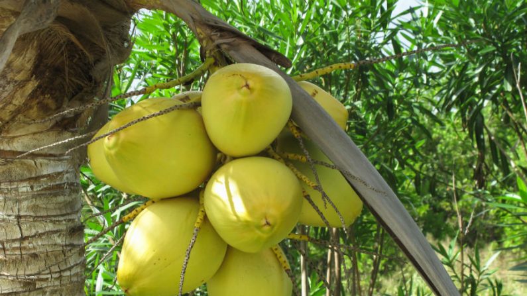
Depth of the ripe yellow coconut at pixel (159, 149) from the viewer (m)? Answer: 1.47 m.
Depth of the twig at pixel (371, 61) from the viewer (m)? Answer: 1.52 m.
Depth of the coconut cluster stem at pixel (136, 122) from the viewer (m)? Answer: 1.45 m.
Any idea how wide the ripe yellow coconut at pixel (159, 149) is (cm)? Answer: 18 cm.
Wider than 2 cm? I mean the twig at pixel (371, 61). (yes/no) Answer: No.
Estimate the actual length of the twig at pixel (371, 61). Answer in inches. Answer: 15 in.
